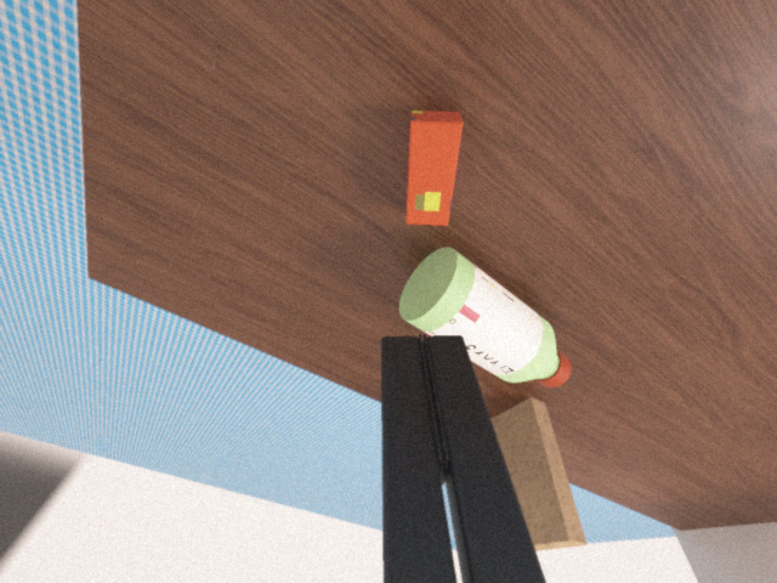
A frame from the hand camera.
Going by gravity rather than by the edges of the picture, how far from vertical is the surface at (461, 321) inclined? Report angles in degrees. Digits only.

72

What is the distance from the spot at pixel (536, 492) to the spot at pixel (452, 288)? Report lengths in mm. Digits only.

240

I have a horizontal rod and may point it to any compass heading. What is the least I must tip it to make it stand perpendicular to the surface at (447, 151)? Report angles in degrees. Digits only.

90

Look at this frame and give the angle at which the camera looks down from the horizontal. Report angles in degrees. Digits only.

47

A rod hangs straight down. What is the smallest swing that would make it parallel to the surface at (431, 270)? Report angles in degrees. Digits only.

0

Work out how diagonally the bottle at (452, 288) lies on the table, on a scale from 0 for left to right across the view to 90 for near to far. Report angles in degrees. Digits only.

38

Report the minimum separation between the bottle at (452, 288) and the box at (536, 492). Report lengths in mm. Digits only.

85

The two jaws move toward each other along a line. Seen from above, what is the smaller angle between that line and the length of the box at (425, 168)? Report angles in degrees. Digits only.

90

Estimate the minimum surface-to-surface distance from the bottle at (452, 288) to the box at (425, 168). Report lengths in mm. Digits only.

19

